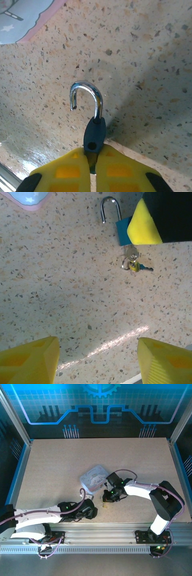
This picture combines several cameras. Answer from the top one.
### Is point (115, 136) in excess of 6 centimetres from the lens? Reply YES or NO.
YES

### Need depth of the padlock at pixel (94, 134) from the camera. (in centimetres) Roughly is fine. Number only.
9

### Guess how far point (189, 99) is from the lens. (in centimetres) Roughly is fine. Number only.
7

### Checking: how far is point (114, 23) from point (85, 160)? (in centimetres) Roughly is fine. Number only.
7

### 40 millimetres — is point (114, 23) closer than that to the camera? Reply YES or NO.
NO

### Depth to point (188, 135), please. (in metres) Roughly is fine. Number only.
0.08

